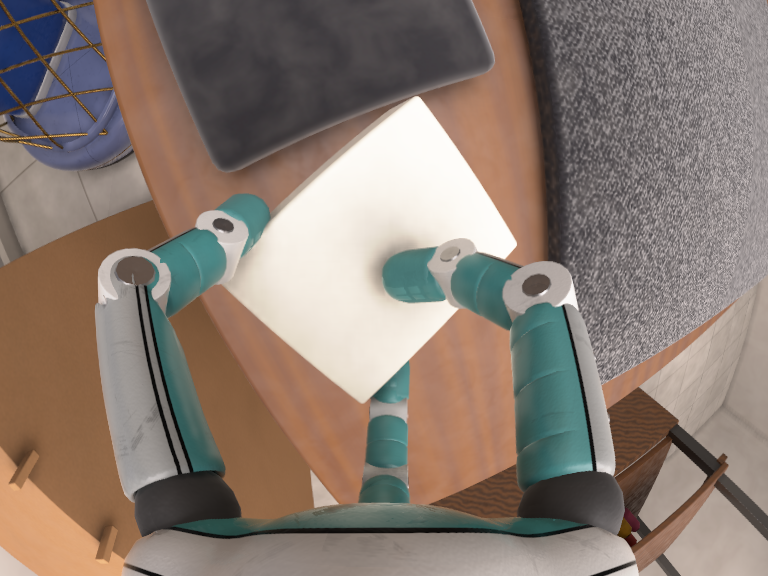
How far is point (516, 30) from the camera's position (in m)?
0.289

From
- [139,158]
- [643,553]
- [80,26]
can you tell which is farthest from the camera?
[643,553]

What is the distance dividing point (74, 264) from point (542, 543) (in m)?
0.724

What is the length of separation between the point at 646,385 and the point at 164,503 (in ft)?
8.653

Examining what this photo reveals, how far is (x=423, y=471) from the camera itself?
1.593 ft

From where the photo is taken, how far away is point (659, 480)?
2.495 meters

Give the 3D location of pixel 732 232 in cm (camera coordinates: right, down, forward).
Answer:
(67.8, -10.8, 44.9)

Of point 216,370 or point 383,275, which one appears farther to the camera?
point 216,370

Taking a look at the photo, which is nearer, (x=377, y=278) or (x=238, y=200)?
(x=238, y=200)

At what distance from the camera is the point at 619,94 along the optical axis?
30.3cm

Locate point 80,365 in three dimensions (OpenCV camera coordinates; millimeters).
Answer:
(-484, 124, 413)

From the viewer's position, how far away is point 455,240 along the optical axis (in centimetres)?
11.1

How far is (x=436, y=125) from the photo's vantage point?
125 mm

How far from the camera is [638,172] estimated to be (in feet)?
1.132

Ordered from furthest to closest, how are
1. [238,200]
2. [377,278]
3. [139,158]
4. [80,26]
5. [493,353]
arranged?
[80,26], [493,353], [139,158], [377,278], [238,200]

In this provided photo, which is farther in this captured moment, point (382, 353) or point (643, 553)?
point (643, 553)

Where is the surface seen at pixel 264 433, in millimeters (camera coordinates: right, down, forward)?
(-401, 488, 1081)

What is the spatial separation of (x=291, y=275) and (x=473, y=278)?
0.062 meters

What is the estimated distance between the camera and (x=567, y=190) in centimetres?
33.1

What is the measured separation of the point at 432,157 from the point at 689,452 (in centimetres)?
212.4

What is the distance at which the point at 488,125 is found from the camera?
1.061 feet

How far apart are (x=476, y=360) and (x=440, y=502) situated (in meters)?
1.541

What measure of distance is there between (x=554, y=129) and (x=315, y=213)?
1.005 feet
